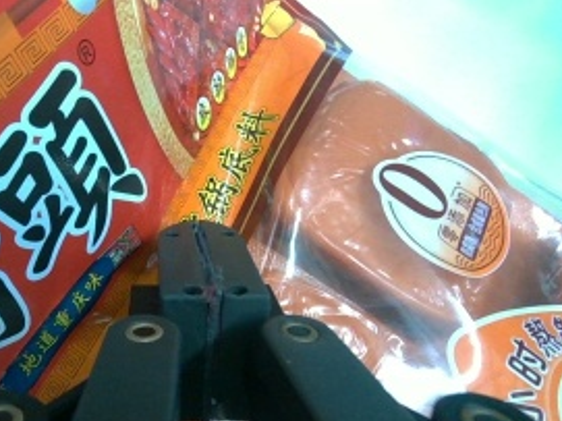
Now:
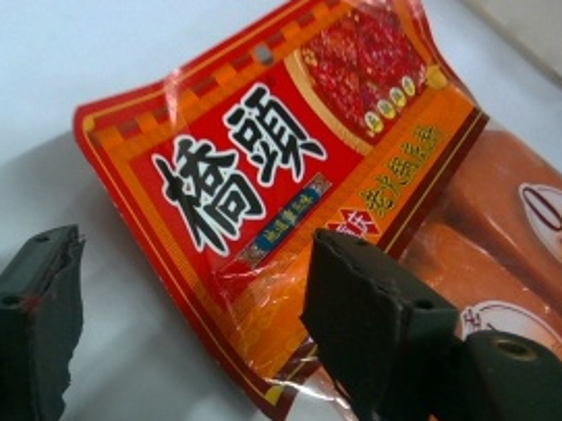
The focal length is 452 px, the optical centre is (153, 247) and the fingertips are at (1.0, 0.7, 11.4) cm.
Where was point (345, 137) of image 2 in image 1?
[171, 151]
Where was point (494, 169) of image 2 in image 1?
[339, 151]
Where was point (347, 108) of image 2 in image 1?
[181, 94]
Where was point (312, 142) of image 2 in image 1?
[132, 173]
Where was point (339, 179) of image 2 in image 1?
[150, 231]
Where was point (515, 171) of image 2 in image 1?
[372, 144]
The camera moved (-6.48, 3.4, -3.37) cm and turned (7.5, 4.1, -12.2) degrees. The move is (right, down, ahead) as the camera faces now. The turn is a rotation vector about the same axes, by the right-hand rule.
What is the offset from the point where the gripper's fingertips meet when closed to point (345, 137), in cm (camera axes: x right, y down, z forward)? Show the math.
Same point in image 1: (171, 151)
Lens distortion: small
Without the rotation = (171, 151) rotated by (-7.5, -4.1, 12.2) degrees = (152, 214)
Shift in x = 152 - 345 = -193 px
Pixels from centre = 152 - 153 = -1 px
Depth = (focal length × move right - pixels from centre × move ahead) / shift = (452 × (-6.48) - (-1) × (-3.37)) / (-193) = (-2928.96 - 3.37) / (-193) = -2932.33 / (-193) = 15.2 cm
Right of the camera = (x - centre x) × depth / focal length = (345 - 153) × 15.2 / 452 = 6.5 cm
Down from the camera = (y - centre y) × depth / focal length = (137 - 247) × 15.2 / 452 = -3.7 cm
Offset = (right, down, depth) - fingertips = (6.5, -3.7, 15.2) - (1.0, 0.7, 11.4) = (5.5, -4.4, 3.8) cm
Would closing now pinch that exact spot? no
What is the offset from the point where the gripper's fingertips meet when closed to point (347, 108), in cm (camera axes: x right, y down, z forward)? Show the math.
Same point in image 1: (181, 94)
Lens distortion: small
Without the rotation = (181, 94) rotated by (-7.5, -4.1, 12.2) degrees = (173, 163)
Shift in x = 173 - 347 = -174 px
Pixels from centre = 173 - 153 = 20 px
Depth = (focal length × move right - pixels from centre × move ahead) / shift = (452 × (-6.48) - 20 × (-3.37)) / (-174) = (-2928.96 - (-67.4)) / (-174) = -2861.56 / (-174) = 16.4 cm
Right of the camera = (x - centre x) × depth / focal length = (347 - 153) × 16.4 / 452 = 7.0 cm
Down from the camera = (y - centre y) × depth / focal length = (108 - 247) × 16.4 / 452 = -5.0 cm
Offset = (right, down, depth) - fingertips = (7.0, -5.0, 16.4) - (1.0, 0.7, 11.4) = (6.0, -5.7, 5.0) cm
Would closing now pinch that exact spot? no
